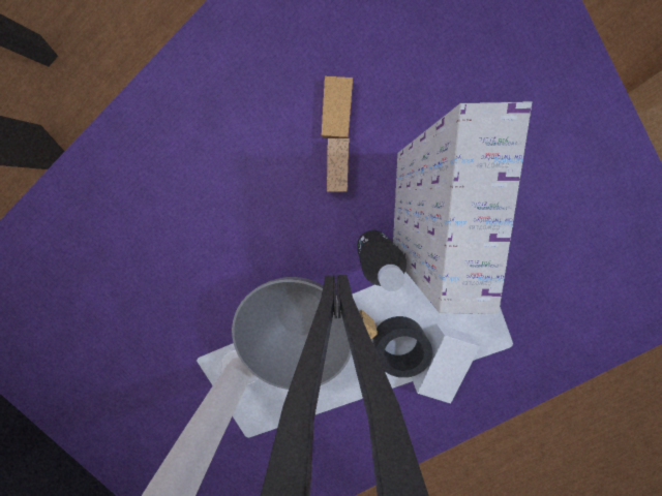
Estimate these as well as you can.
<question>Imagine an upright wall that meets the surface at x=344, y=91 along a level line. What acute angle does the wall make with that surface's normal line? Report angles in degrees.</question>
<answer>0 deg</answer>
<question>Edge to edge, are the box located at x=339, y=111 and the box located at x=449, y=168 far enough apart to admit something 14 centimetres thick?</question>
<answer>Nope</answer>
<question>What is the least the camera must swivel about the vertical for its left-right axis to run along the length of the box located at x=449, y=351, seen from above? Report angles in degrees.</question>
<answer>73 deg</answer>
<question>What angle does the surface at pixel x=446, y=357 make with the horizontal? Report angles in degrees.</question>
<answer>0 deg</answer>
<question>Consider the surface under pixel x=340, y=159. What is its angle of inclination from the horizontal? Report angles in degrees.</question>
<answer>0 deg</answer>
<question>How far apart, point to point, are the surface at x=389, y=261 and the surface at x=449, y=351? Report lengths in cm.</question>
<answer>29 centimetres</answer>
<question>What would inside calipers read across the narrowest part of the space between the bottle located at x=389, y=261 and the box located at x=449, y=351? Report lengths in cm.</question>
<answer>18 centimetres</answer>
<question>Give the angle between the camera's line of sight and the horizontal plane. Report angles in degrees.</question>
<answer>77 deg</answer>
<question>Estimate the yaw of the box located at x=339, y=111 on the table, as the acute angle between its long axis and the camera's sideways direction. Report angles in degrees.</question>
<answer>86 deg</answer>
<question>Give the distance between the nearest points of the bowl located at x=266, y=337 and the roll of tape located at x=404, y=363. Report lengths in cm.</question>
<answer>6 centimetres</answer>
